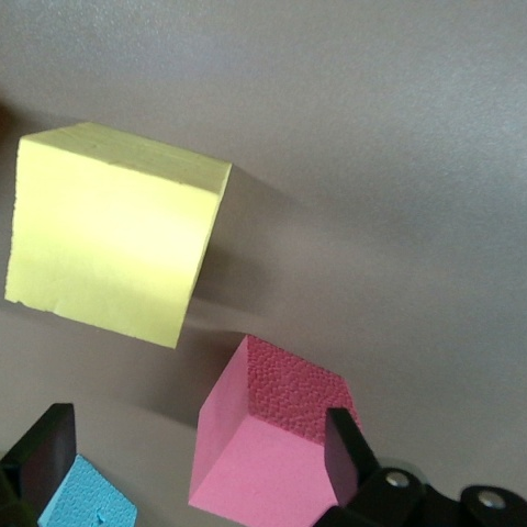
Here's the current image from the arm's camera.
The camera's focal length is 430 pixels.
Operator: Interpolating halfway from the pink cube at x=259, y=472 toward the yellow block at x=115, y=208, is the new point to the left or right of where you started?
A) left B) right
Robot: A)
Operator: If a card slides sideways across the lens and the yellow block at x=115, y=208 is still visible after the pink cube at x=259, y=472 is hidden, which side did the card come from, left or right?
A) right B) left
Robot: A)
